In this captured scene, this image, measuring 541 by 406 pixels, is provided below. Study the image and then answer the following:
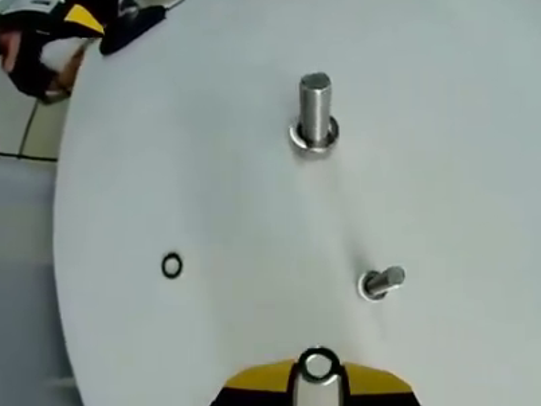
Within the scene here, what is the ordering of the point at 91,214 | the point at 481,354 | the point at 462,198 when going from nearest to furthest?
the point at 481,354
the point at 462,198
the point at 91,214

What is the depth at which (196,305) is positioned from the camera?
18.0cm

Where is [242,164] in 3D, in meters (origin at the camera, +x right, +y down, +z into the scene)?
(-0.021, -0.029, 0.215)

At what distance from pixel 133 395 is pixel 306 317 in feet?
0.48

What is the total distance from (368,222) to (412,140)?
8.1cm

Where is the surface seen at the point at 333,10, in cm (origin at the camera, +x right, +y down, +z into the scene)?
(6.7, -24.1, 28.8)

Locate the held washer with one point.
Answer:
[320, 366]

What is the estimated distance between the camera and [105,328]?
7.21 inches

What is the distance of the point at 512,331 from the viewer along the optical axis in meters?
0.14

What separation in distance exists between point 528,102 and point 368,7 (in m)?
0.22

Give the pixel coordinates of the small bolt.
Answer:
(379, 280)

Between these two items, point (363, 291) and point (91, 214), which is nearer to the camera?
point (363, 291)

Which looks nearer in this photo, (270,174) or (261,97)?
(270,174)

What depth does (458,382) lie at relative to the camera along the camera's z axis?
0.13 meters

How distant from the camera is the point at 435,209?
0.589 feet

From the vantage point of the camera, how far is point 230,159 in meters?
0.22

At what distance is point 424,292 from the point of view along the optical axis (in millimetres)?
159

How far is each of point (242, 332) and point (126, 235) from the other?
120 mm

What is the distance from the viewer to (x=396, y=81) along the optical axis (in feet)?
0.75
